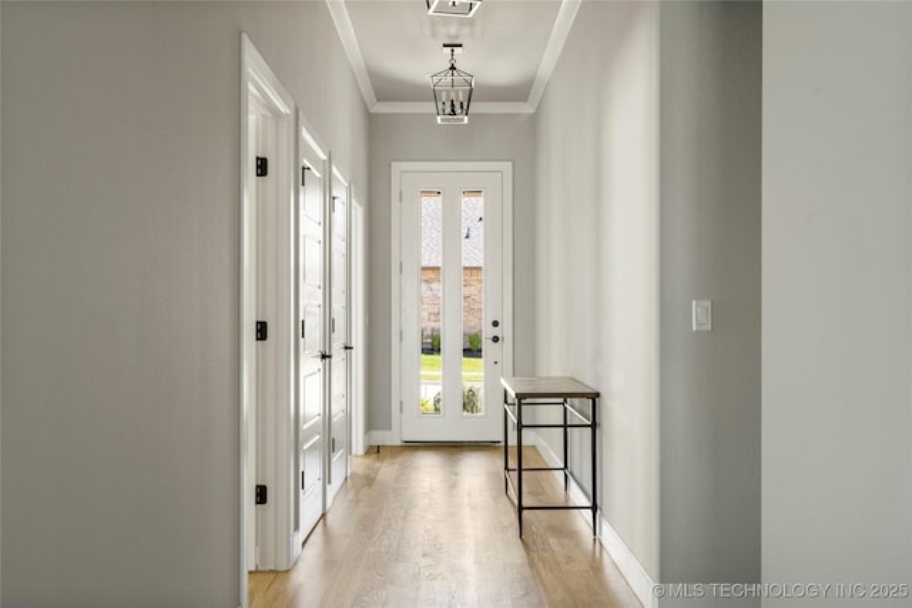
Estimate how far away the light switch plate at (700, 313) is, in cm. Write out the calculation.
Edges: (701, 299), (701, 331)
Real size ≈ 11.8 cm
Size in pixels = 331 - 299 = 32 px
Focal length ≈ 710 px
Distance from the camera = focal length × real size / size in pixels = 710 × 11.8 / 32 = 261.8 cm
